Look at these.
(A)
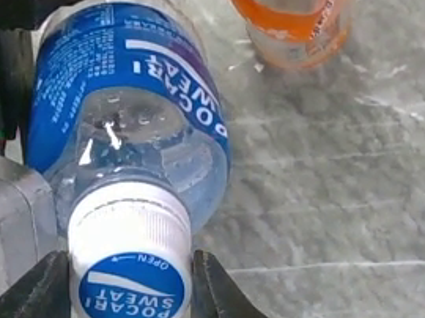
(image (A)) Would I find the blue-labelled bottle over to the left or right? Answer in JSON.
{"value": "left"}
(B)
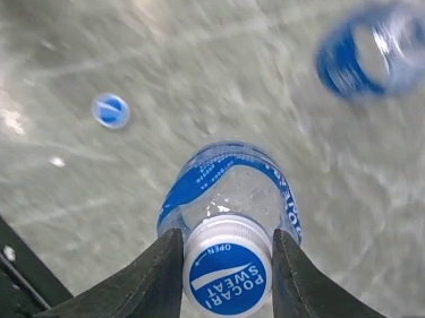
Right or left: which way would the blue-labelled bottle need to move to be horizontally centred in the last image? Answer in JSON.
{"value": "left"}
